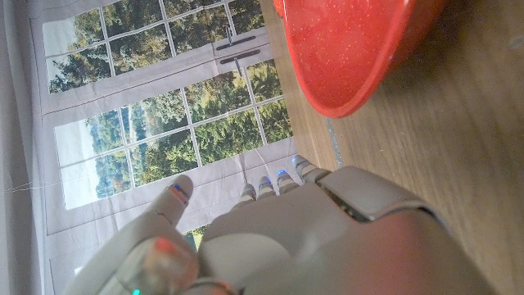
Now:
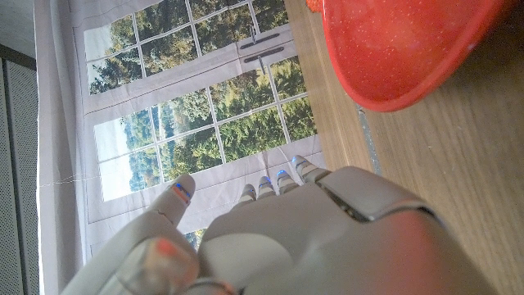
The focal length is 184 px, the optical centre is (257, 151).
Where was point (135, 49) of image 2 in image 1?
[103, 46]
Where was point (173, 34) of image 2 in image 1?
[145, 32]
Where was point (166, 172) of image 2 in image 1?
[137, 177]
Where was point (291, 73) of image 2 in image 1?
[267, 76]
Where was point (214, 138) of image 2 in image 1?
[189, 140]
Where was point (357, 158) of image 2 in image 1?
[326, 161]
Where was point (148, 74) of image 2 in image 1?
[117, 73]
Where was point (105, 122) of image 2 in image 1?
[67, 123]
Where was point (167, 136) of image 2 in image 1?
[138, 138]
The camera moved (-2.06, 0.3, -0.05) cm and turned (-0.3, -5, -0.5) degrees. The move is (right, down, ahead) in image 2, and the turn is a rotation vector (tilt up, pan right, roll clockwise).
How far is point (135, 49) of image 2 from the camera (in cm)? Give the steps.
In image 1: (103, 46)
Lens distortion: small, but non-square pixels can throw off triangulation
Depth ≈ 61.7 cm
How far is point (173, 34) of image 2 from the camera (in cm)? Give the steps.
In image 1: (145, 32)
Lens distortion: small, but non-square pixels can throw off triangulation
Depth ≈ 60.5 cm
